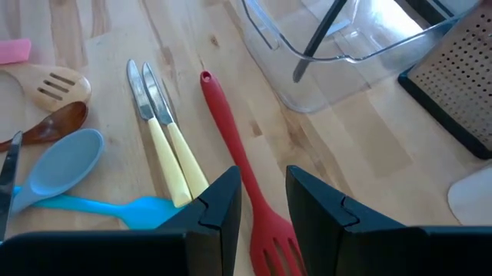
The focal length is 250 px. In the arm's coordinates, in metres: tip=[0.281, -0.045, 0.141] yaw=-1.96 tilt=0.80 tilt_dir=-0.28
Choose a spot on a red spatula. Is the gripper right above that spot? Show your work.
Red spatula: at (274, 248)
Going straight down, the gripper lands at: (272, 218)
Gap right in the picture: about 0.001 m
Gap up in the picture: about -0.026 m
Picture right, in the arm's axes = (cos(yaw), sin(yaw)) = (cos(-1.96), sin(-1.96)) = (-0.379, -0.925)
Picture up, in the arm's axes = (-sin(yaw), cos(yaw)) = (0.925, -0.379)
Move = gap right * picture right + gap up * picture up = 0.001 * (-0.379, -0.925) + (-0.026) * (0.925, -0.379) = (-0.024, 0.009) m
Goal = tip + move = (0.281, -0.045) + (-0.024, 0.009) = (0.257, -0.036) m
Distance to move = sqrt((-0.024)^2 + 0.009^2) = 0.026 m
Lined up (within 0.02 m)? 0.026 >= 0.02, so no
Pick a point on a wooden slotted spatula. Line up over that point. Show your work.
Wooden slotted spatula: at (55, 85)
Going straight down, the gripper lands at: (272, 218)
Gap right in the picture: about -0.270 m
Gap up in the picture: about 0.162 m
Picture right, in the arm's axes = (cos(yaw), sin(yaw)) = (cos(-1.96), sin(-1.96)) = (-0.379, -0.925)
Picture up, in the arm's axes = (-sin(yaw), cos(yaw)) = (0.925, -0.379)
Move = gap right * picture right + gap up * picture up = -0.270 * (-0.379, -0.925) + 0.162 * (0.925, -0.379) = (0.252, 0.188) m
Goal = tip + move = (0.281, -0.045) + (0.252, 0.188) = (0.533, 0.143) m
Distance to move = sqrt(0.252^2 + 0.188^2) = 0.314 m
Lined up already (within 0.02 m)? 0.314 >= 0.02, so no
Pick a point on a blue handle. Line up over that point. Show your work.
Blue handle: at (72, 203)
Going straight down, the gripper lands at: (272, 218)
Gap right in the picture: about -0.206 m
Gap up in the picture: about 0.015 m
Picture right, in the arm's axes = (cos(yaw), sin(yaw)) = (cos(-1.96), sin(-1.96)) = (-0.379, -0.925)
Picture up, in the arm's axes = (-sin(yaw), cos(yaw)) = (0.925, -0.379)
Move = gap right * picture right + gap up * picture up = -0.206 * (-0.379, -0.925) + 0.015 * (0.925, -0.379) = (0.092, 0.185) m
Goal = tip + move = (0.281, -0.045) + (0.092, 0.185) = (0.373, 0.140) m
Distance to move = sqrt(0.092^2 + 0.185^2) = 0.207 m
Lined up already (within 0.02 m)? 0.207 >= 0.02, so no
